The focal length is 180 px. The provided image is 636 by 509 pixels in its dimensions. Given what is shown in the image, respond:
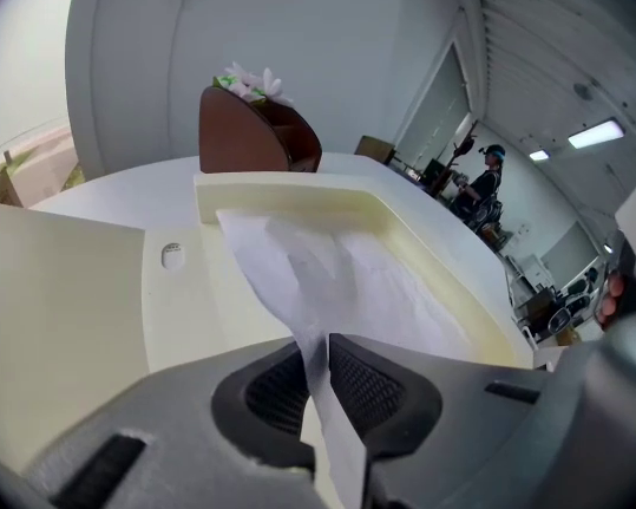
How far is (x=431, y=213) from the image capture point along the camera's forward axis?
0.420 meters

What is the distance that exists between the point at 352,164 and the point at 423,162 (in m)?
3.896

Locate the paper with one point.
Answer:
(340, 273)

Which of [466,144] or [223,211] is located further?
[466,144]

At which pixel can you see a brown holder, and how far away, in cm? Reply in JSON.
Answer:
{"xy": [255, 129], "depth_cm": 16.3}

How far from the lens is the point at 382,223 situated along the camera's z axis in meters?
0.202

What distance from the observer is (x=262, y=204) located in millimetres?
167

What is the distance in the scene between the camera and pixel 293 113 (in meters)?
0.218

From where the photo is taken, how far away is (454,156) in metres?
1.554

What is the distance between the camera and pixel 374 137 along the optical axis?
1.413 meters

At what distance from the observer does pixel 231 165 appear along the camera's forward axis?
204 millimetres

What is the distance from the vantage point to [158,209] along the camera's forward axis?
0.162 m

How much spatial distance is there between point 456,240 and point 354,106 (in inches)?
46.74

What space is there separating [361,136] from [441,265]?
1.522 meters

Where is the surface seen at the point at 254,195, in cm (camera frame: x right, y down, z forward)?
(-5.9, -5.4, 15.5)

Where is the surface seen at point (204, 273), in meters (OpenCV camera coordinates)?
(-0.095, 0.016, 0.135)

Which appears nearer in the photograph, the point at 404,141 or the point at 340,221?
the point at 340,221

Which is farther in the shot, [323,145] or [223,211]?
[323,145]

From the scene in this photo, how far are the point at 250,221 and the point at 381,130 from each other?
1.781 meters
